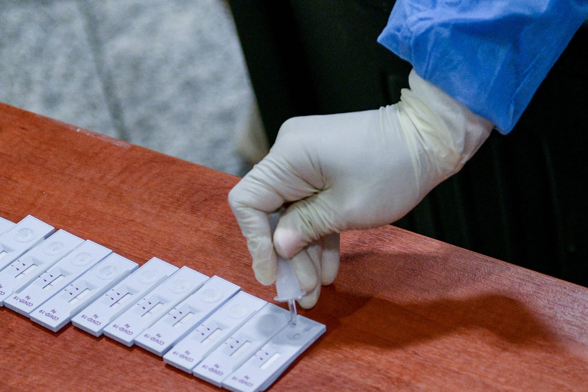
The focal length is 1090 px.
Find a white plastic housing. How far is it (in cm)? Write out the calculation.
Position in the image: (82, 292)
Edge pixels: (37, 322), (128, 259)
Size in the image = √((128 − 37)² + (322 − 259)²) = 111 px
Physical size ≈ 6.7 cm
Distance = focal length × physical size ÷ size in the image = 1090 × 6.7 ÷ 111 = 65.8 cm
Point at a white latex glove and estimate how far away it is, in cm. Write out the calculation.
Position in the image: (351, 178)
Edge pixels: (247, 241), (466, 107)
Size in the image = √((466 − 247)² + (241 − 107)²) = 257 px
Physical size ≈ 14.5 cm
Distance = focal length × physical size ÷ size in the image = 1090 × 14.5 ÷ 257 = 61.5 cm
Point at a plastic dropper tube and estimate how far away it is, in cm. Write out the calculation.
Position in the image: (286, 277)
Edge pixels: (273, 213), (295, 322)
Size in the image = √((295 − 273)² + (322 − 213)²) = 111 px
Physical size ≈ 6.4 cm
Distance = focal length × physical size ÷ size in the image = 1090 × 6.4 ÷ 111 = 62.8 cm
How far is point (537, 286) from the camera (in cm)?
64.5
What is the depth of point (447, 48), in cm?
59.6
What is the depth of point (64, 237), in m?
0.698
